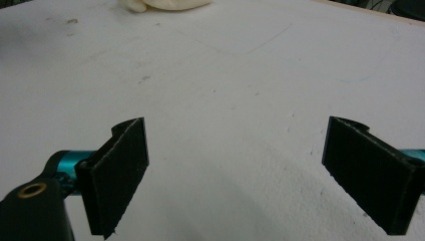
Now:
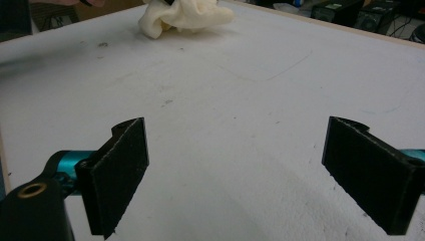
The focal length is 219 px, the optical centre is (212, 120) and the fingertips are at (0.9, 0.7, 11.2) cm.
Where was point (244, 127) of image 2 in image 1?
[223, 99]
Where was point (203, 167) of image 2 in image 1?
[184, 139]
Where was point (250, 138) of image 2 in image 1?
[230, 109]
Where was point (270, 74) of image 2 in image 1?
[249, 48]
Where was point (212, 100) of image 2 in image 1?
[191, 75]
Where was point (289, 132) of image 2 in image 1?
[268, 102]
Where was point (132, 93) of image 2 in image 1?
[107, 71]
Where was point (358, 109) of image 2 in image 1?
[335, 79]
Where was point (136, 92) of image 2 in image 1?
[111, 70]
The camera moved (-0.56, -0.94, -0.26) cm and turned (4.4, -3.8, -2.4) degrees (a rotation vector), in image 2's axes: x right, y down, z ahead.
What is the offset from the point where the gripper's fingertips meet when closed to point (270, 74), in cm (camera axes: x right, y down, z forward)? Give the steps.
Match in image 1: (249, 48)
Lens distortion: small
Without the rotation = (249, 48) rotated by (-4.4, 3.8, 2.4) degrees = (266, 67)
Shift in y = 67 - 74 = -7 px, too small to triangulate
Depth ≈ 29.3 cm
Right of the camera = (x - centre x) * depth / focal length = (270 - 212) * 29.3 / 219 = 7.8 cm
Down from the camera = (y - centre y) * depth / focal length = (74 - 120) * 29.3 / 219 = -6.2 cm
From the fingertips = (right, down, depth) - fingertips = (7.8, -6.2, 29.3) - (0.9, 0.7, 11.2) = (6.9, -6.9, 18.1) cm
Would closing now pinch that exact spot? no
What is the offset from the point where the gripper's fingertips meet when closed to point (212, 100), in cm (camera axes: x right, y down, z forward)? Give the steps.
Match in image 1: (191, 75)
Lens distortion: small
Without the rotation = (191, 75) rotated by (-4.4, 3.8, 2.4) degrees = (207, 92)
Shift in y = 92 - 100 = -8 px, too small to triangulate
Depth ≈ 25.7 cm
Right of the camera = (x - centre x) * depth / focal length = (212 - 212) * 25.7 / 219 = 0.0 cm
Down from the camera = (y - centre y) * depth / focal length = (100 - 120) * 25.7 / 219 = -2.3 cm
From the fingertips = (right, down, depth) - fingertips = (0.0, -2.3, 25.7) - (0.9, 0.7, 11.2) = (-0.9, -3.0, 14.5) cm
Would closing now pinch that exact spot? no
